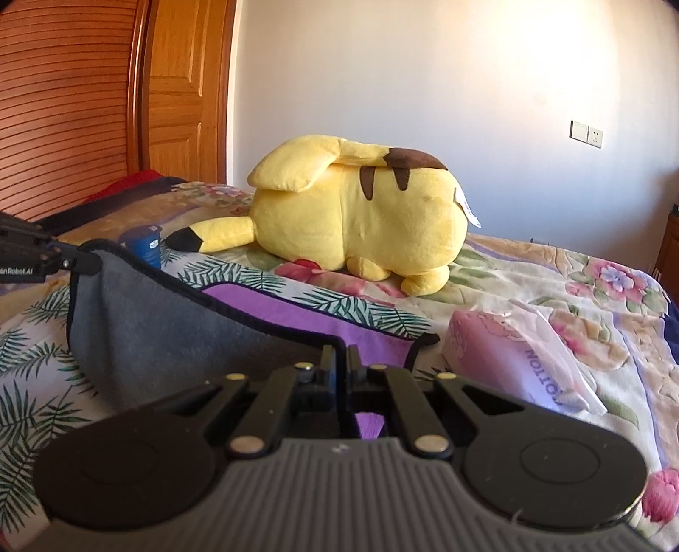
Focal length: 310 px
So how far away from us is the point at column 281, row 80 in this picture (cm)? -> Roughly 144.1 cm.
Please report the distance between the lens and the point at column 478, row 56. (Unit: cm) -> Roughly 103.4 cm.
Find the depth of the point at column 354, row 39. (Unit: cm) -> Roughly 120.5 cm.
What's the distance to the point at column 607, row 314 from the camera position (cm)? -> Roughly 43.1 cm.
